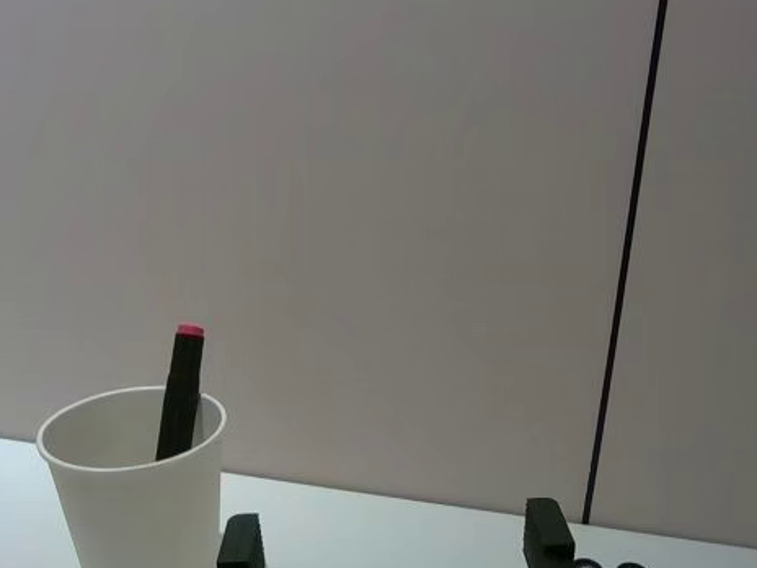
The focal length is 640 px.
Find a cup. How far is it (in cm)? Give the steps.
Position in the image: (141, 513)
Edges: (72, 537), (218, 485)
Apparent size = sqrt((218 - 72)^2 + (537 - 485)^2) = 155 px
True size: about 7.3 cm
Depth = focal length * true size / apparent size = 640 * 7.3 / 155 = 30.1 cm
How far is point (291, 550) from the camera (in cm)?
40.8
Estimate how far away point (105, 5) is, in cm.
38.6
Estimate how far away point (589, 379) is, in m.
0.41
